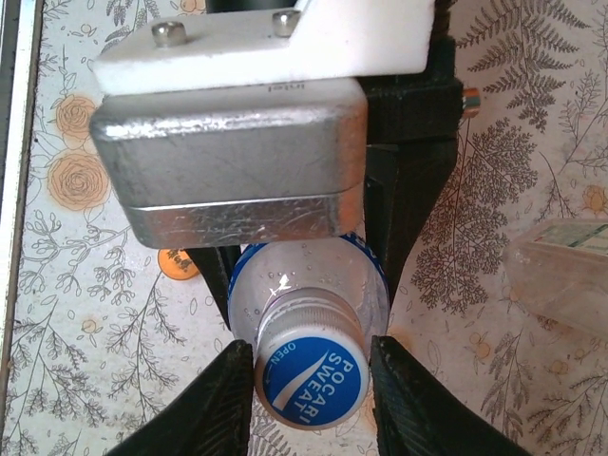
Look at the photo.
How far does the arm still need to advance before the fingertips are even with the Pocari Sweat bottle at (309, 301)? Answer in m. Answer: That'd be 0.012 m.
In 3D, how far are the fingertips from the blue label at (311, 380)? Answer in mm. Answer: The blue label at (311, 380) is 6 mm away.
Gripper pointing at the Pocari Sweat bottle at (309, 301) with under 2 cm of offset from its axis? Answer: Yes.
